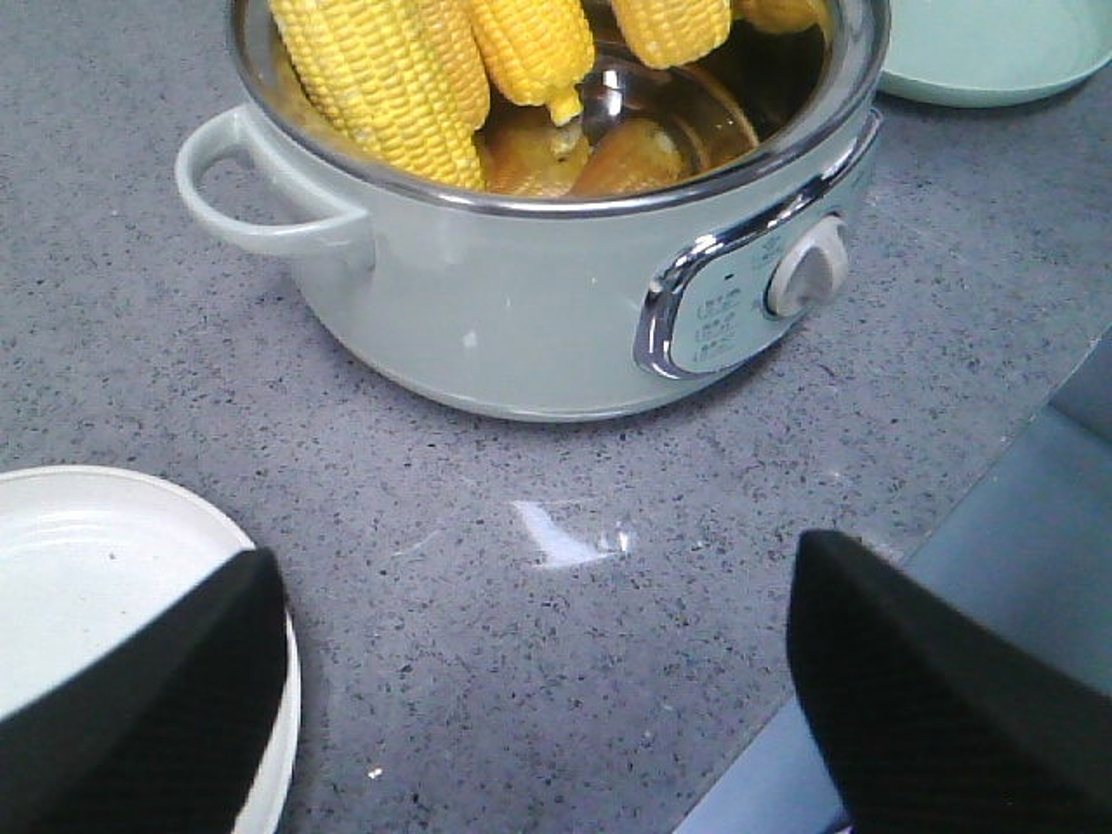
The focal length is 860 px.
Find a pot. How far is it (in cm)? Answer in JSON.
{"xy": [518, 308], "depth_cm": 28.5}
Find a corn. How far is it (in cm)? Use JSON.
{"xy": [534, 44], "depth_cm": 36.1}
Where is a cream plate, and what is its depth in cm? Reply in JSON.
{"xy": [106, 546], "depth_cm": 32.7}
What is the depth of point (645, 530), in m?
0.343
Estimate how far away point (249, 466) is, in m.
0.363
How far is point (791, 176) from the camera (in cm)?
27.3
